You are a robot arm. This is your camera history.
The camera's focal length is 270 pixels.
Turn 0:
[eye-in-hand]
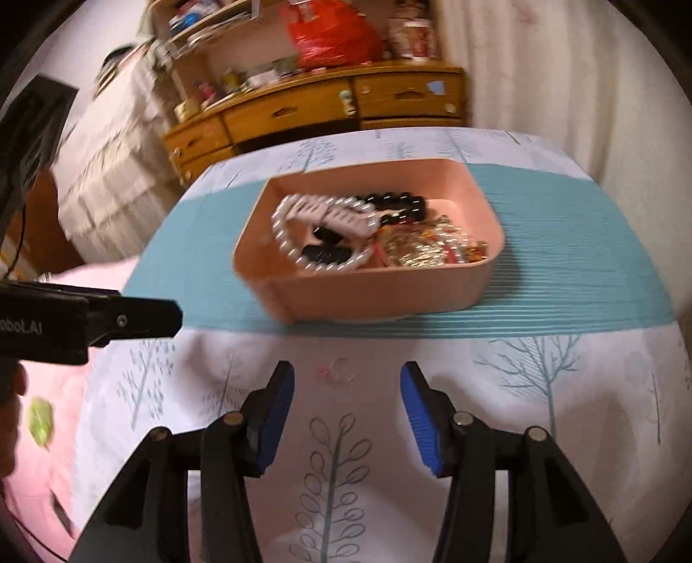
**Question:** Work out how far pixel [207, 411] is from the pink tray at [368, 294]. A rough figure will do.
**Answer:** around 14cm

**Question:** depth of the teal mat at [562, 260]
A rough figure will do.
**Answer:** around 17cm

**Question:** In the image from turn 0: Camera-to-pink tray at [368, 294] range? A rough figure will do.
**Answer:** around 16cm

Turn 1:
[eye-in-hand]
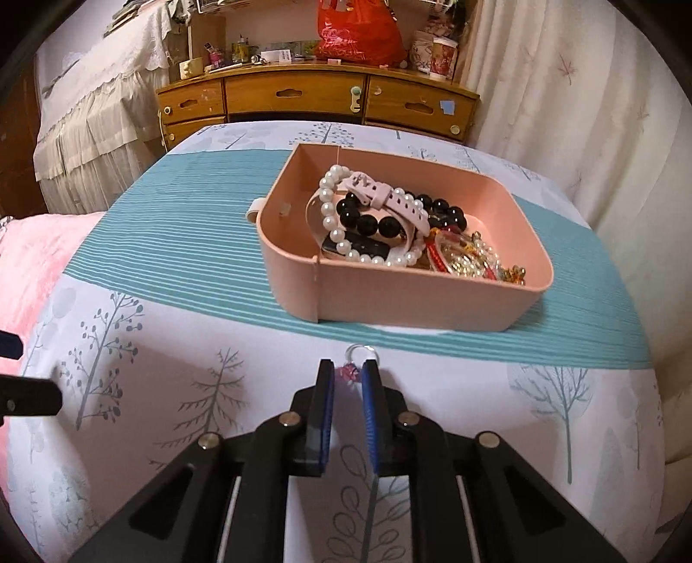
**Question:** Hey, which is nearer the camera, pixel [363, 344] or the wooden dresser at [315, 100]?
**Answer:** pixel [363, 344]

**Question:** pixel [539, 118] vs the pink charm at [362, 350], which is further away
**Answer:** pixel [539, 118]

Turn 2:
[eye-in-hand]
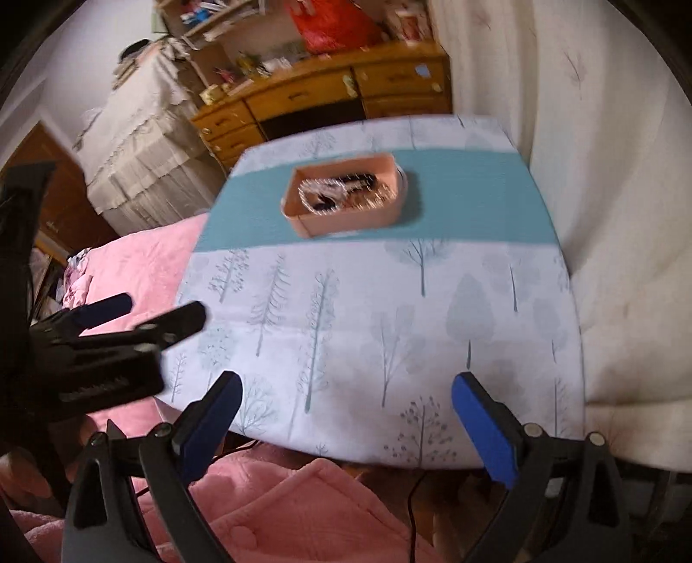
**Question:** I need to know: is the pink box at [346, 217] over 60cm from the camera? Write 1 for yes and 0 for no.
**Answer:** 0

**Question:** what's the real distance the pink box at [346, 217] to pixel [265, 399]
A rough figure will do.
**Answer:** around 27cm

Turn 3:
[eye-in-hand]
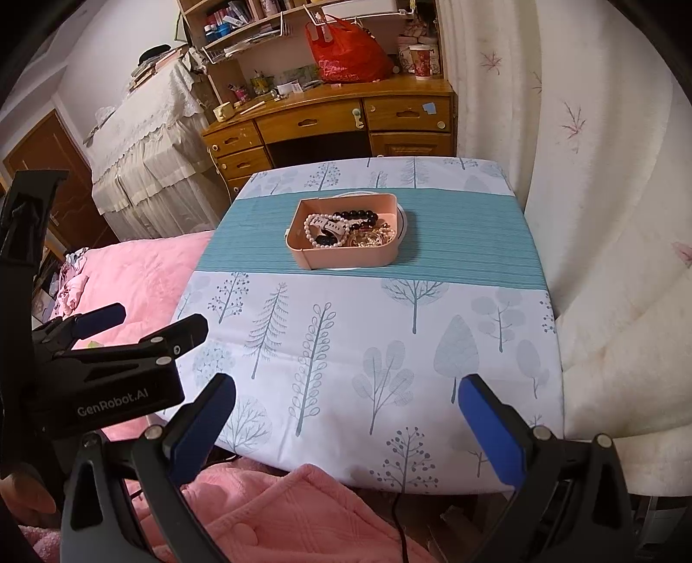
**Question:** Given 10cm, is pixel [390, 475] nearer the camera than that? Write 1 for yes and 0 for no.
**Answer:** 0

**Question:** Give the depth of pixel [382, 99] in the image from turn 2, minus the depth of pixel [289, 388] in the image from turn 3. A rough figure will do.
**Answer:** 48cm

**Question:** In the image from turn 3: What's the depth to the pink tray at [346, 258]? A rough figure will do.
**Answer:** around 40cm

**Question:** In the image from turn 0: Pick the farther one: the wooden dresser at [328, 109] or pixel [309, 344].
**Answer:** the wooden dresser at [328, 109]

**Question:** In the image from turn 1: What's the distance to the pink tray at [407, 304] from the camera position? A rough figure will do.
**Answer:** around 13cm

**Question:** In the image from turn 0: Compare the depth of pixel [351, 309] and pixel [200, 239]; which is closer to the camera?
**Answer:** pixel [351, 309]

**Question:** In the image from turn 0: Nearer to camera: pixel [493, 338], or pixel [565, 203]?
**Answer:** pixel [493, 338]

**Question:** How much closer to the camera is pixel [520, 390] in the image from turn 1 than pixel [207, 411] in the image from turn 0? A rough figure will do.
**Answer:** 3cm

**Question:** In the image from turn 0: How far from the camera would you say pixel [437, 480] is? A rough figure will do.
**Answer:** around 11cm

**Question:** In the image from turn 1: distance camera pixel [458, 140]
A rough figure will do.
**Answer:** around 71cm

